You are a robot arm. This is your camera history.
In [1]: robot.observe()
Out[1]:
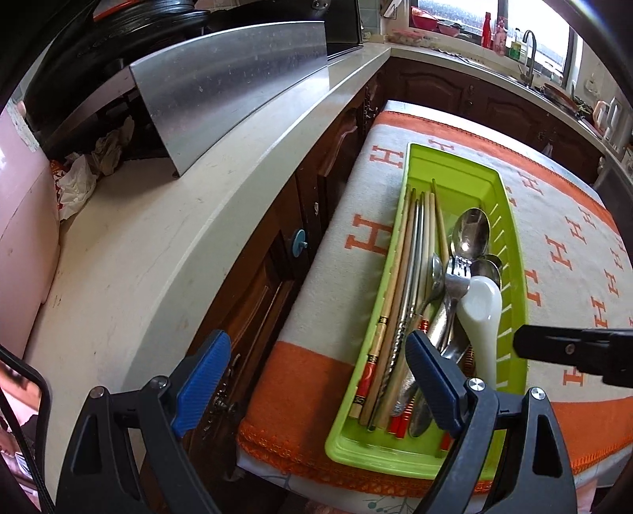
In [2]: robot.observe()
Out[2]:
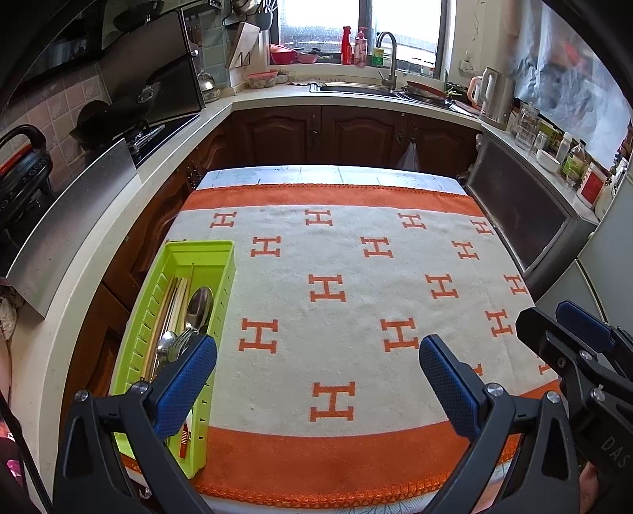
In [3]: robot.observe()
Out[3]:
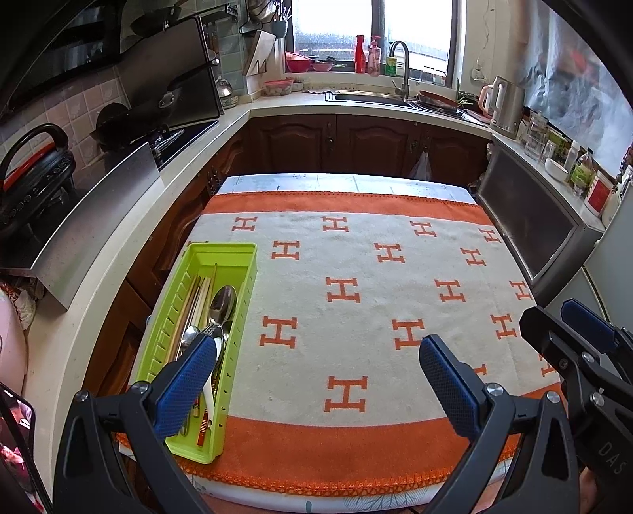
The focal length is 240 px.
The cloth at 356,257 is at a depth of 390 mm.
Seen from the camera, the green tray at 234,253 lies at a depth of 360 mm.
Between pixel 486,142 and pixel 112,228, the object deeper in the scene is pixel 486,142.
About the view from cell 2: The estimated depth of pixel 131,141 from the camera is 492 mm.
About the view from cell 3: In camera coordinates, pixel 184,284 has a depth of 332 mm.
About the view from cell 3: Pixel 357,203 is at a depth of 489 mm.
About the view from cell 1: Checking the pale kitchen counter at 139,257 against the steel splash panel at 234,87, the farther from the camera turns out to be the steel splash panel.
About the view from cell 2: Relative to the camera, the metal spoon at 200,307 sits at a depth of 274 mm.
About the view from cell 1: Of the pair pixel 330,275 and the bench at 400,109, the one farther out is the bench at 400,109.
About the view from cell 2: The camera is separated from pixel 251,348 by 270 mm.
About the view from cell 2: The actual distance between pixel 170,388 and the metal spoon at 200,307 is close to 226 mm.
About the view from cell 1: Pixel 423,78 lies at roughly 630 mm from the camera.
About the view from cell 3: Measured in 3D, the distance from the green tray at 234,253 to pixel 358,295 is 197 mm.
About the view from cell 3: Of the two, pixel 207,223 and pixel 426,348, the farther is pixel 207,223.
